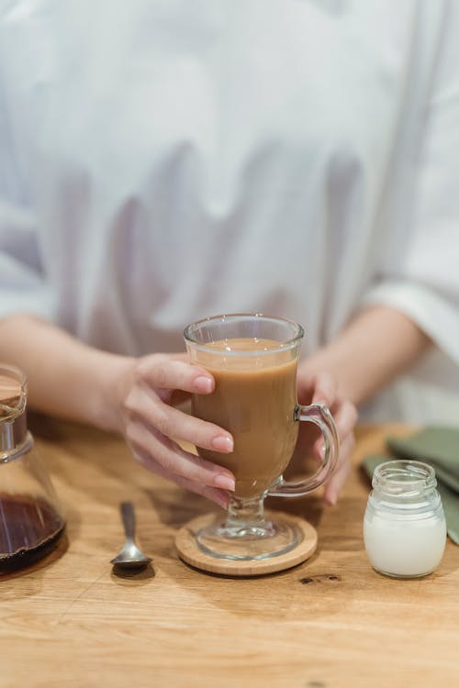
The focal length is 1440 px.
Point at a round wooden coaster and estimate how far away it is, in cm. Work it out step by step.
Position in the image: (238, 564)
Opposite edges: (177, 549), (315, 548)
Span in pixels = √((315 - 177)² + (549 - 548)²) = 138 px
True span ≈ 8.7 cm
Distance = focal length × true span / span in pixels = 1440 × 8.7 / 138 = 90.8 cm
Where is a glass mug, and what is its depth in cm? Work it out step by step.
Position in the image: (255, 427)
Opposite edges: (248, 313), (263, 557)
Span in pixels = √((263 - 248)² + (557 - 313)²) = 244 px
True span ≈ 15.4 cm
Distance = focal length × true span / span in pixels = 1440 × 15.4 / 244 = 90.9 cm
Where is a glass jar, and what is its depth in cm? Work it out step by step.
Position in the image: (404, 520)
Opposite edges: (403, 460), (406, 577)
Span in pixels = √((406 - 403)² + (577 - 460)²) = 117 px
True span ≈ 7.3 cm
Distance = focal length × true span / span in pixels = 1440 × 7.3 / 117 = 89.8 cm
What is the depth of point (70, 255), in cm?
115.6
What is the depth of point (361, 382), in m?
1.129
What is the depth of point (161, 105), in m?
1.100
